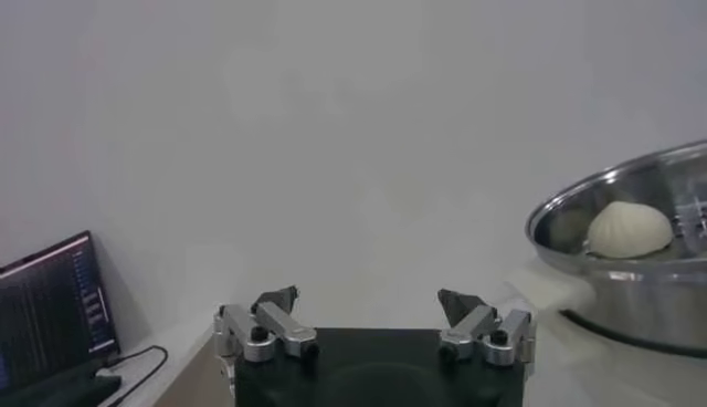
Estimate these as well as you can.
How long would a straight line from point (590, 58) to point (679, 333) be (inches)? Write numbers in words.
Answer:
twenty-one inches
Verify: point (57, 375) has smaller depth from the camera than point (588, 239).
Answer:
no
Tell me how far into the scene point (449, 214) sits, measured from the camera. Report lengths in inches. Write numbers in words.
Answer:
twenty-seven inches
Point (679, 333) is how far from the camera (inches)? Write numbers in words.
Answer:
ten inches
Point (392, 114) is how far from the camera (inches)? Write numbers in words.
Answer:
twenty-six inches
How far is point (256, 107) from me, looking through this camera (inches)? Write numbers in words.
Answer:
twenty-six inches
